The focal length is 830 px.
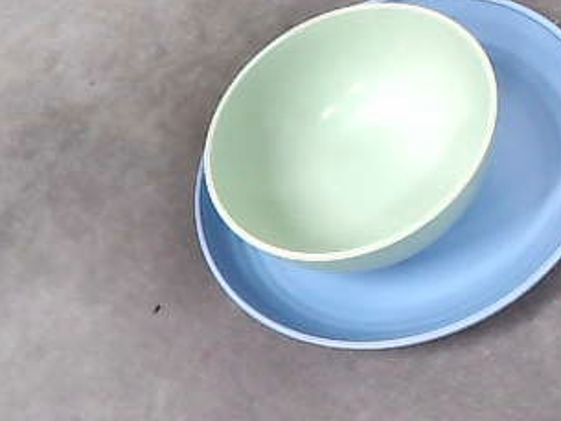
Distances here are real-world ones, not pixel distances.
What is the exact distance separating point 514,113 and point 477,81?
0.055 meters

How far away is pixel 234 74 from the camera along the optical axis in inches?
20.19

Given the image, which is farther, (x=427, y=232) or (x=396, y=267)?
(x=396, y=267)

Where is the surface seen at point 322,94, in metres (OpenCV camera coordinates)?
(0.022, -0.061, 0.450)

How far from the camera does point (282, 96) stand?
448 mm

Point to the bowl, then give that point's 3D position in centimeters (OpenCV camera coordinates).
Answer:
[350,135], at (3.7, -4.0, 44.9)

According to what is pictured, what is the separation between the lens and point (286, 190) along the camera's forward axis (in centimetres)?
44.0

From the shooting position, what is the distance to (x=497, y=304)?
364 mm

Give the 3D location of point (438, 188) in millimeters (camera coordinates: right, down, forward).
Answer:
(77, -10, 410)

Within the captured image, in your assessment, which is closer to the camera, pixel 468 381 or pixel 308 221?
pixel 468 381

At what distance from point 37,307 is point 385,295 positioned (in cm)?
20.6

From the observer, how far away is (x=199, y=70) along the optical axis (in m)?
0.524

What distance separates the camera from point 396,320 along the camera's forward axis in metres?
0.386

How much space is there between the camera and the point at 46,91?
56.5 centimetres

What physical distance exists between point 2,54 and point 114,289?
0.235 meters

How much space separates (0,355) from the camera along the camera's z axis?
1.525 feet

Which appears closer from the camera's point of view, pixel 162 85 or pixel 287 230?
pixel 287 230

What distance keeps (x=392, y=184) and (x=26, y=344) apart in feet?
0.731
